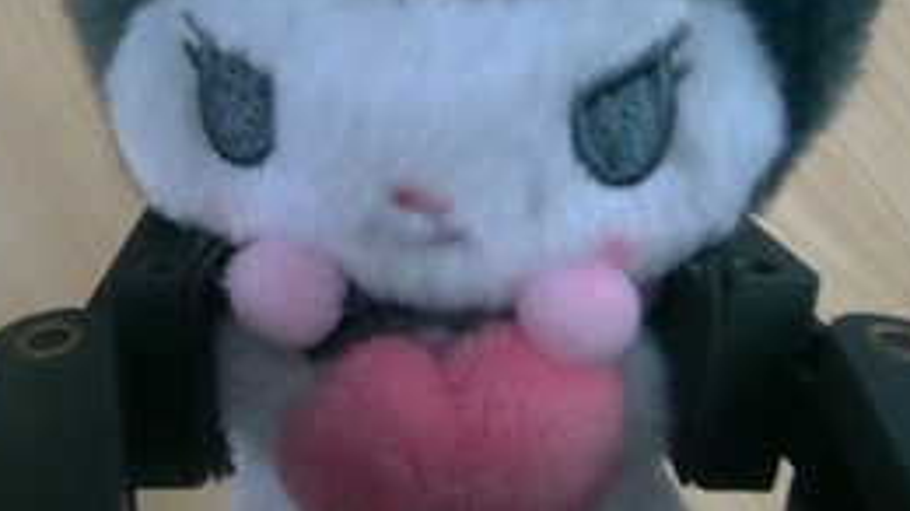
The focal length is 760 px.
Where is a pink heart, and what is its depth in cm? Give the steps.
Pixel: (446, 453)
Edge pixels: (278, 449), (621, 449)
Size in the image = 621 − 278 = 343 px
Physical size ≈ 3.3 cm
Distance = focal length × physical size ÷ size in the image = 760 × 3.3 ÷ 343 = 7.3 cm
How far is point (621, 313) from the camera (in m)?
0.071
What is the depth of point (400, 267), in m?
0.073
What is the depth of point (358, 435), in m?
0.070
